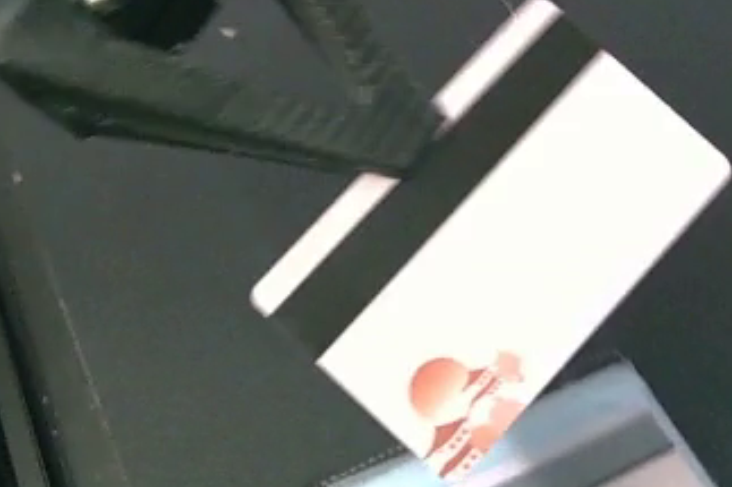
Length of the pale pink credit card located at [443, 291] (longest side) in mm? Roughly is fine. Say it as you would aloud.

Eighty-five millimetres.

Width across the pale pink credit card located at [443, 291], please. Give it in mm. Roughly is fine. Say it as you would aloud.

Forty-six millimetres.

Could you estimate how far the pale pink credit card located at [443, 291] is from the camera in mm? Roughly is fine. Say it as you would aloud.

One hundred seventy-two millimetres.

